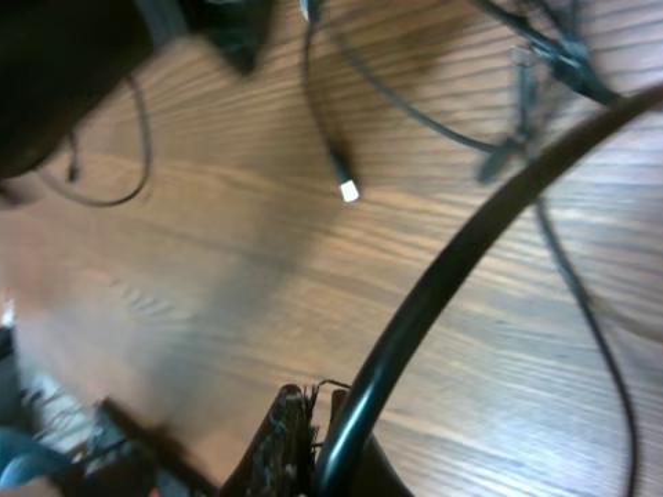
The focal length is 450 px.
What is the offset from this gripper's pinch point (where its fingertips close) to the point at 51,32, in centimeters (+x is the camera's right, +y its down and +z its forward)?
(-8.5, -10.1, 4.0)

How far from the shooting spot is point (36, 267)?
2.516 ft

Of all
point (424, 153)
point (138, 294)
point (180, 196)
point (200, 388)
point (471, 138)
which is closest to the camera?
point (471, 138)

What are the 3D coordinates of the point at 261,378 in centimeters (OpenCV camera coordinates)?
(-6.7, 12.6, 43.3)

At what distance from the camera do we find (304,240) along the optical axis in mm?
368

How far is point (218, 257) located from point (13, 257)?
0.635 m

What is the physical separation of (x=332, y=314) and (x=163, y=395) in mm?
318

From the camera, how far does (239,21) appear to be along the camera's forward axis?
0.566 ft

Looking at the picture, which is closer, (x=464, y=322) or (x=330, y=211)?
(x=464, y=322)

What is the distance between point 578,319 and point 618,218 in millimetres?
59

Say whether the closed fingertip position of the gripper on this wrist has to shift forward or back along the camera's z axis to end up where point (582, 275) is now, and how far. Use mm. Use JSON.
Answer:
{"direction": "forward", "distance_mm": 150}

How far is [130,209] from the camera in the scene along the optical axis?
535mm

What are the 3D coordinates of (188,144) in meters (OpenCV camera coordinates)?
(-0.142, -0.104, 0.442)

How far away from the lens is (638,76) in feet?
0.706

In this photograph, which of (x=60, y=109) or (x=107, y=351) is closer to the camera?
(x=60, y=109)

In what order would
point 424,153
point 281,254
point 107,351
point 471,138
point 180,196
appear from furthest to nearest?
point 107,351, point 180,196, point 281,254, point 424,153, point 471,138

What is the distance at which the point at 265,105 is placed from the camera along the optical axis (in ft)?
1.213

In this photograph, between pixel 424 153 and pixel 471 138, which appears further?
pixel 424 153

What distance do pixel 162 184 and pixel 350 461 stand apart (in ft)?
1.544

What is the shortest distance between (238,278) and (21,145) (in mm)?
292

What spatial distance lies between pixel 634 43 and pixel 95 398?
78.5cm

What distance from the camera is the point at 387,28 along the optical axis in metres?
0.291

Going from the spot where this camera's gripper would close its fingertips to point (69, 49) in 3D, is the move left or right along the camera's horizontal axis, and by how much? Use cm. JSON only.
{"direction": "left", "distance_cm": 8.1}

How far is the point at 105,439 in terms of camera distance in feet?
2.077

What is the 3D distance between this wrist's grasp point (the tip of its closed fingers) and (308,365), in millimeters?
301

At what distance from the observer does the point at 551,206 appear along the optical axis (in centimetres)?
24.9

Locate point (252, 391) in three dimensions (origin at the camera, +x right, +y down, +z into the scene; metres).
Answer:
(-0.079, 0.142, 0.445)
